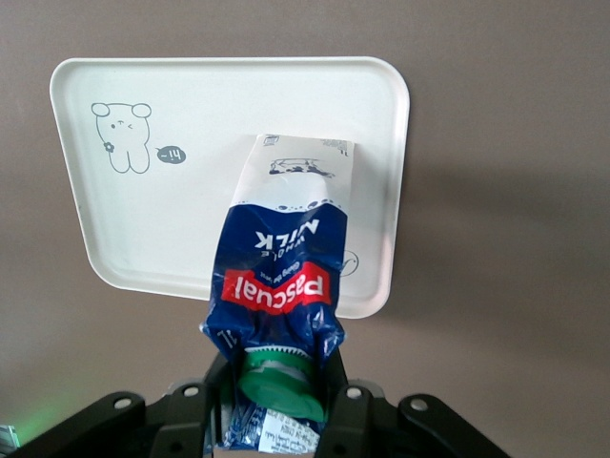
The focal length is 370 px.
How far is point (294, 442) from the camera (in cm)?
14.6
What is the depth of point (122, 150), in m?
0.344
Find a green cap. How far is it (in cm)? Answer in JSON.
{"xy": [276, 377], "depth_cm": 12.8}
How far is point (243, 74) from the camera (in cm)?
29.6
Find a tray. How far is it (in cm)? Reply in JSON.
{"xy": [157, 133], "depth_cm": 33.0}
